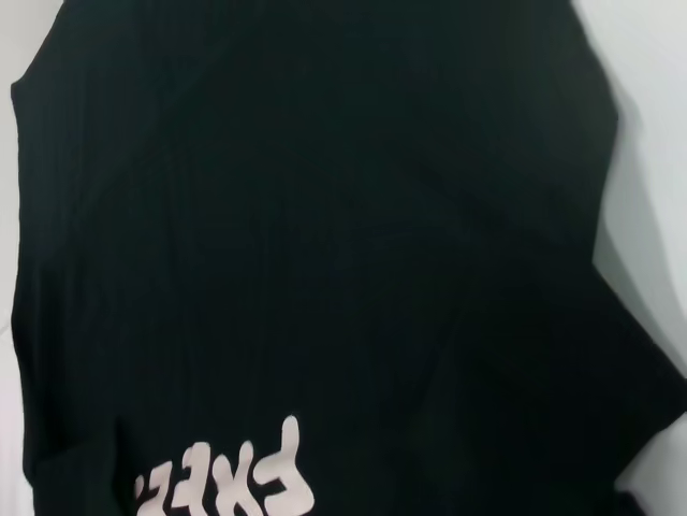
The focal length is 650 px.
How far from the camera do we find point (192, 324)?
374mm

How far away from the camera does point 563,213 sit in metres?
0.220

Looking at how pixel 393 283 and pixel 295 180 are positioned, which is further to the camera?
pixel 295 180

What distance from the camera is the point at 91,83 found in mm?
529

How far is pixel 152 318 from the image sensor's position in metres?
0.408

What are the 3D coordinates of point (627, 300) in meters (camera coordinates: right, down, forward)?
(0.085, 0.012, 0.200)

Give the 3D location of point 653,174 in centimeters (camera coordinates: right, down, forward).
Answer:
(9.2, -2.6, 20.0)

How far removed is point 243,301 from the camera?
1.122ft

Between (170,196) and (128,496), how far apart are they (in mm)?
186

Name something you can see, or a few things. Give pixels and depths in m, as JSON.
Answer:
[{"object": "shirt", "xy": [322, 215], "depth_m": 0.306}]

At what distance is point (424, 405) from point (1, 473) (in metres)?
0.477

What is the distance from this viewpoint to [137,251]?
0.435m

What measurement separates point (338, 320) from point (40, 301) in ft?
1.176

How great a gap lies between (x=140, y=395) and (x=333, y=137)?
0.699ft

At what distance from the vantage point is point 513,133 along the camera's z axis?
9.33 inches

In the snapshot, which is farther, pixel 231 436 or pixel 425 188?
pixel 231 436

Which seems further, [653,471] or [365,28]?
[365,28]

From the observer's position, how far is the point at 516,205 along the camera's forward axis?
0.233m
